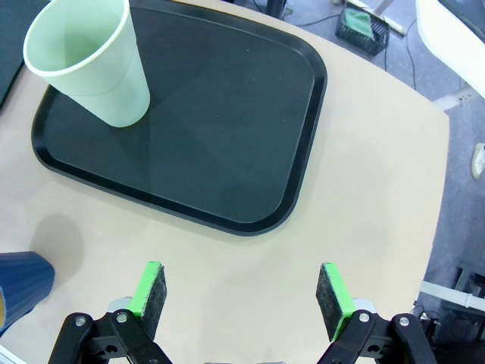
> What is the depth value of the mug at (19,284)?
19.1 cm.
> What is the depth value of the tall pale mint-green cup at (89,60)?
14.2 cm.
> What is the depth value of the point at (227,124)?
31.4 cm.
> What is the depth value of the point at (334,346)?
7.6 cm.
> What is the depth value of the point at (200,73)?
31.5 cm.
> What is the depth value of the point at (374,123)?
34.7 cm.
